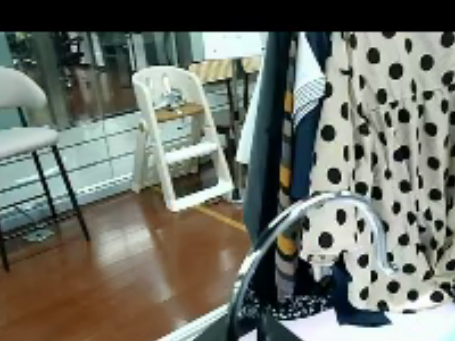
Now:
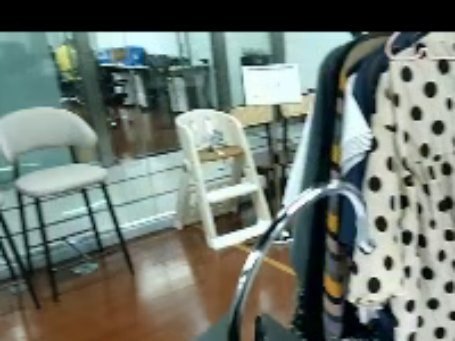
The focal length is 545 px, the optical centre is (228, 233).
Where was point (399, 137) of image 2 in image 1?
[354, 82]
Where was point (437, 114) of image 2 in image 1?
[396, 57]
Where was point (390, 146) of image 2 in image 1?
[345, 92]
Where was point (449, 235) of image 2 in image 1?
[404, 186]
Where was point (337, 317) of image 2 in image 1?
[290, 275]
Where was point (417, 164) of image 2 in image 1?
[373, 111]
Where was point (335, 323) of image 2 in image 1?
[288, 282]
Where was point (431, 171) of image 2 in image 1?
[387, 118]
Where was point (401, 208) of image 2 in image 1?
[355, 158]
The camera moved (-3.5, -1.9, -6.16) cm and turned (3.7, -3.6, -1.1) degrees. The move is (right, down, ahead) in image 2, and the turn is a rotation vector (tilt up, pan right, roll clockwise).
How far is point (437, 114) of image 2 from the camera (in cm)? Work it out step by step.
In image 1: (396, 57)
Lens distortion: small
Without the rotation = (396, 57) rotated by (-3.7, 3.6, 1.1) degrees = (434, 95)
Disparity in y = 95 - 114 = -19 px
Pixels from centre = 95 - 233 = -138 px
Depth = (focal length · move down - pixels from centre · move ahead) / disparity = (545 · (-1.9) - (-138) · (-6.16)) / (-19) = (-1035.5 - 850.08) / (-19) = -1885.58 / (-19) = 99.2 cm
